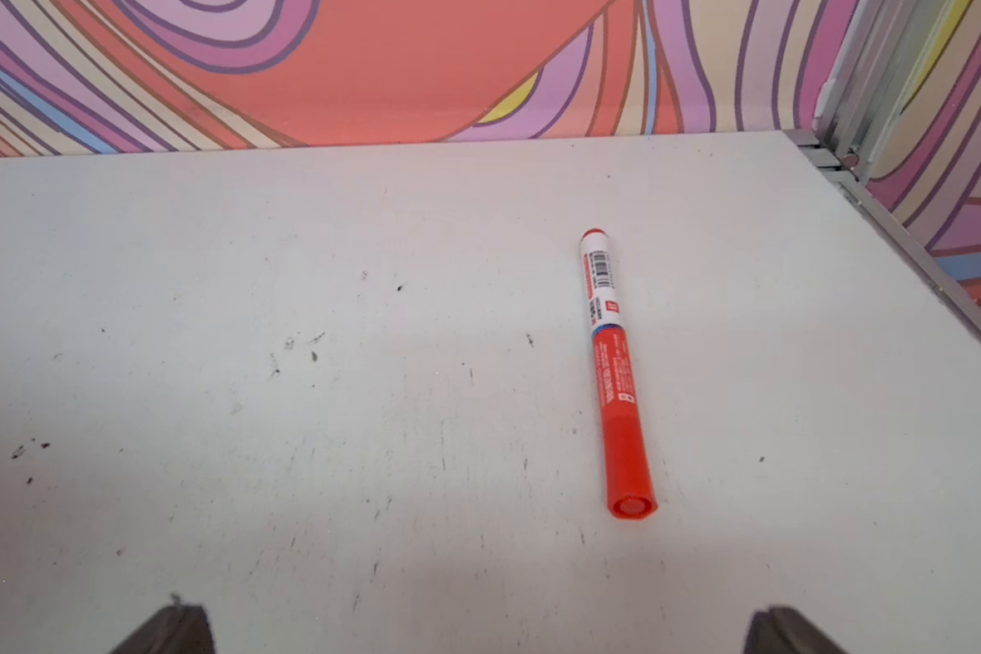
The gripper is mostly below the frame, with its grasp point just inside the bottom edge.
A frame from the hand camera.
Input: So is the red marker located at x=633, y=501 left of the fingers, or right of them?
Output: Right
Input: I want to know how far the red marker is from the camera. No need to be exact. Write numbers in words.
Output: Seven inches
